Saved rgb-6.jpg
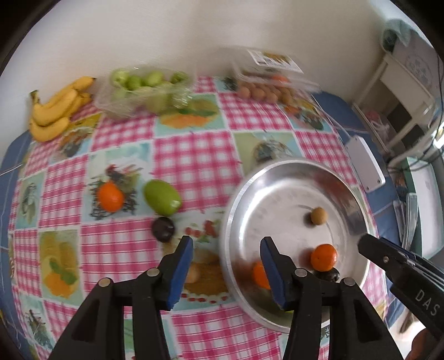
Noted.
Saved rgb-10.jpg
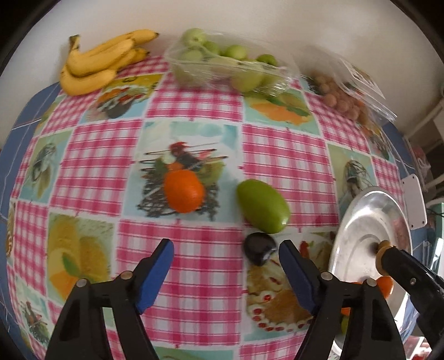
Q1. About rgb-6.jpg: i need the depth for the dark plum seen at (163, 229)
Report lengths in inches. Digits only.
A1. 7.1

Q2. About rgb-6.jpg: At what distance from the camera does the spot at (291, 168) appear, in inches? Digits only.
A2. 9.0

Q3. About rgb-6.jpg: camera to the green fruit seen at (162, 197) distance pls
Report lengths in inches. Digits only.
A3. 7.2

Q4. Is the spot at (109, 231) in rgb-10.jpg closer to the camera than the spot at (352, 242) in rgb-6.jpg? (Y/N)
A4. Y

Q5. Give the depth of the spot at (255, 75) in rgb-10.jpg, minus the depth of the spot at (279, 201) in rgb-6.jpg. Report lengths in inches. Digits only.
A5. -2.1

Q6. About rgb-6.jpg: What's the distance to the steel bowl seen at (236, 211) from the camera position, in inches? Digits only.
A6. 7.5

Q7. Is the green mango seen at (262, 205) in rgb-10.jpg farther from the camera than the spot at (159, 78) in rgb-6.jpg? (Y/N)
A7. N

